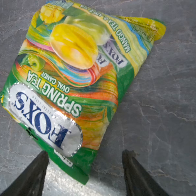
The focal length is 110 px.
The green packet near (67, 85) sits four inches from the camera.
Checking the point at (138, 65) against the point at (6, 113), the one with less depth is the point at (138, 65).
Judging by eye, the point at (131, 172) is three inches from the camera.
The point at (49, 43) has a depth from the camera of four inches.
A straight line from the point at (103, 7) to the green packet near (67, 85) would be four inches long.
Judging by eye, the point at (56, 183) is five inches from the camera.
The distance from the camera to the point at (23, 11) is six inches.
